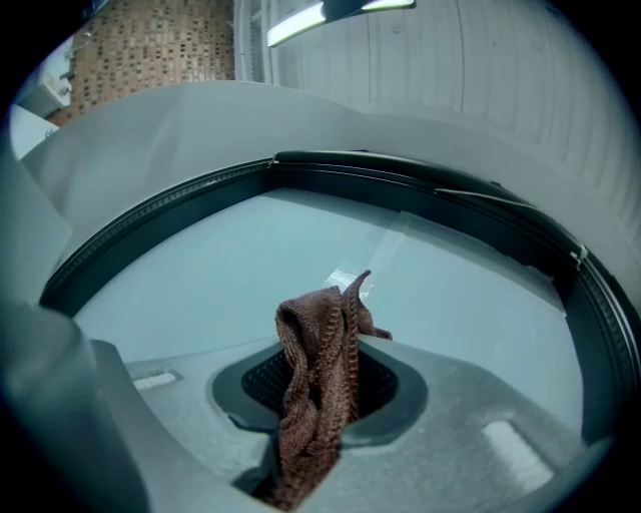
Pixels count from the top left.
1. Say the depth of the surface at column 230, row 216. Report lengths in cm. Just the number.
31.5
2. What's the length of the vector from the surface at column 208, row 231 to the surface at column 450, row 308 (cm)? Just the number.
41.2
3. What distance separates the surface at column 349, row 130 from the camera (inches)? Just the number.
31.5
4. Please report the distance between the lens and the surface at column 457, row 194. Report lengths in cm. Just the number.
20.0
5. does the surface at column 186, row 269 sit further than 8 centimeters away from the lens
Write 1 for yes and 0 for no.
1
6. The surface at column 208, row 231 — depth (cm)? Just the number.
26.7
